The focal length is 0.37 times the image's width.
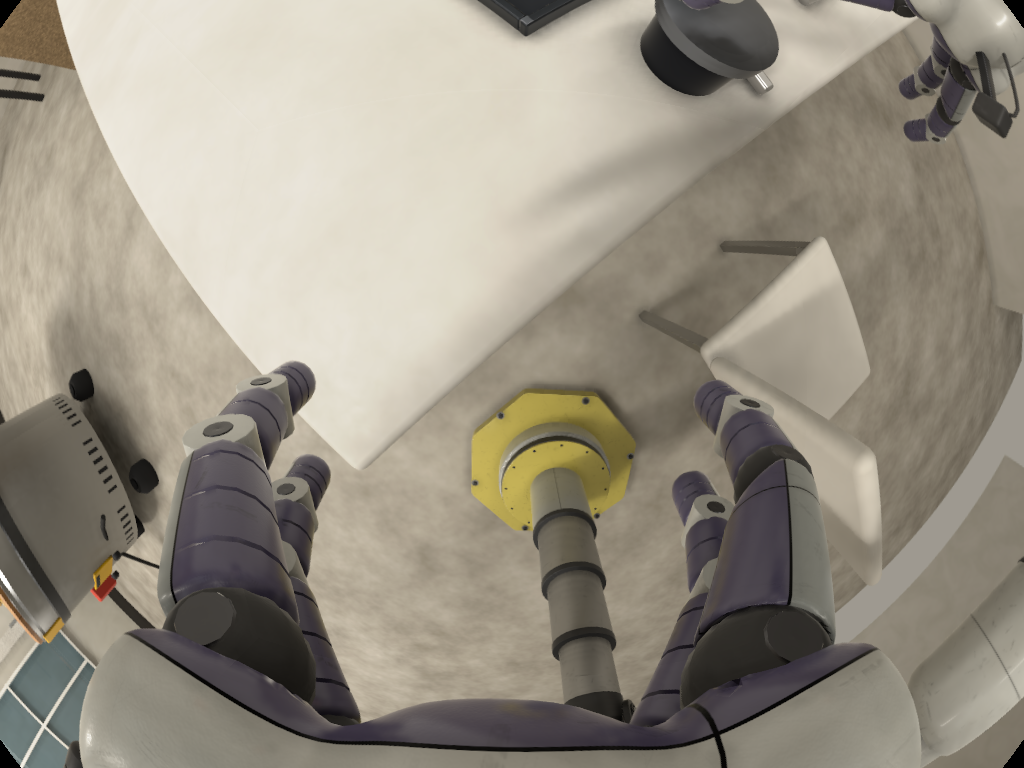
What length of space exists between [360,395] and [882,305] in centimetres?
202.2

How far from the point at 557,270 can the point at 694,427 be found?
1.12 meters

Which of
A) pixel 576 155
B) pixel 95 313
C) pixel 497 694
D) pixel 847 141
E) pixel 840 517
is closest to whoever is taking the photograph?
pixel 576 155

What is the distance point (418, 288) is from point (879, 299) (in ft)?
6.27

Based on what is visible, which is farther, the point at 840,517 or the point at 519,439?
the point at 519,439

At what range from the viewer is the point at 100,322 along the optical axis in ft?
3.58

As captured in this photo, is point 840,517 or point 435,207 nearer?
point 435,207

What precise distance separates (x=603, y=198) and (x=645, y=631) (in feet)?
7.11

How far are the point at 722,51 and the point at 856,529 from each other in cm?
61.8

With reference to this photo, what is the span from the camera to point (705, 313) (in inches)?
44.48

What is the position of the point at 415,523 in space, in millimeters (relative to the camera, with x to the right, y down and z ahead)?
(-387, 559, 1401)

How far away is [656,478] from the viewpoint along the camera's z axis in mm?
1336

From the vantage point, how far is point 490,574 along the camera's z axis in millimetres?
1497

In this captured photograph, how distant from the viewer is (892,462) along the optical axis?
137.9cm

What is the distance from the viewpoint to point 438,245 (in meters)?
0.37

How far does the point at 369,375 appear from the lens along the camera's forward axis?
1.351 feet

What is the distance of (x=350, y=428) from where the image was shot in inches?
17.09

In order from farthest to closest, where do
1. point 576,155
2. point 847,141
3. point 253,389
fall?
point 847,141 > point 576,155 > point 253,389

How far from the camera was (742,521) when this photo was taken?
0.08 m

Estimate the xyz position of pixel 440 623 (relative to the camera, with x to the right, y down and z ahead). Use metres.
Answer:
(-0.366, 1.227, 1.633)

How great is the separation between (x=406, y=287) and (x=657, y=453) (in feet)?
3.88

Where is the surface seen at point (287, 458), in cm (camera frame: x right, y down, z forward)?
(-90.6, 30.1, 131.0)
